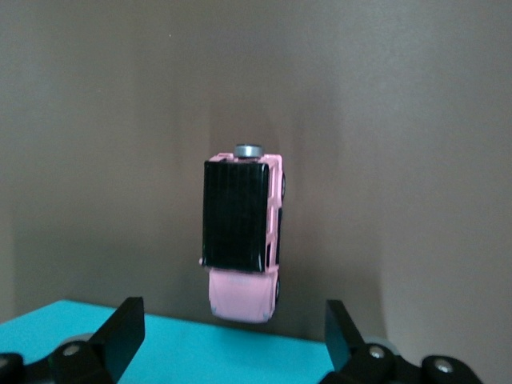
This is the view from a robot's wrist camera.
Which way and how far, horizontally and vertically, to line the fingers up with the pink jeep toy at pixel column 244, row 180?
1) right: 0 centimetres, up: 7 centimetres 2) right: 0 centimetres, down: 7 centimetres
1
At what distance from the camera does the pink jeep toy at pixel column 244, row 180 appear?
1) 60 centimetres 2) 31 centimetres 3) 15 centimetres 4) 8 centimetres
3
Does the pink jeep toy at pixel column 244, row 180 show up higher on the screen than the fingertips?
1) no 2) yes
2
